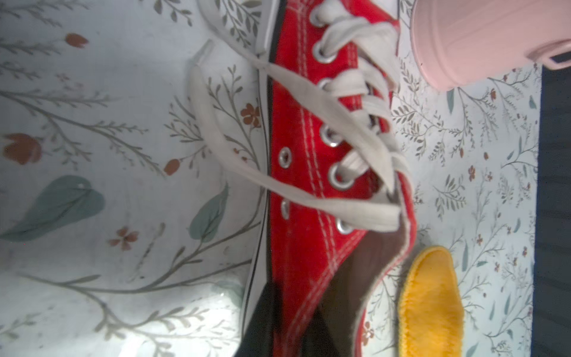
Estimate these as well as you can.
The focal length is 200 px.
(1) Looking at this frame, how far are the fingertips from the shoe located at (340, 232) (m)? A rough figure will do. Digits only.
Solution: 0.05
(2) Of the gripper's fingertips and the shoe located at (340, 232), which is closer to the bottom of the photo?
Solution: the gripper's fingertips
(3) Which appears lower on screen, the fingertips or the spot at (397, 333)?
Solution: the spot at (397, 333)
